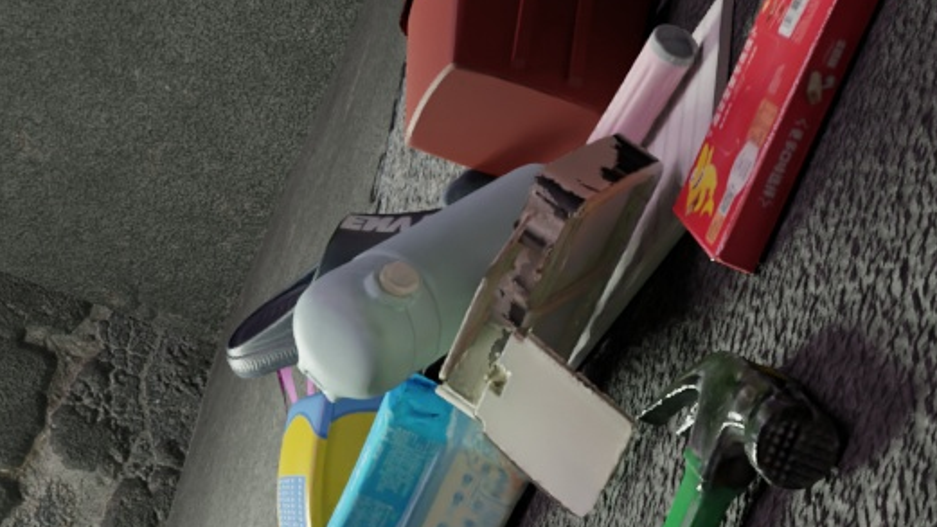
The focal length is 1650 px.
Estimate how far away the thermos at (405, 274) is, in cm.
85.5
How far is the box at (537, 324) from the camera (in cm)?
79.0
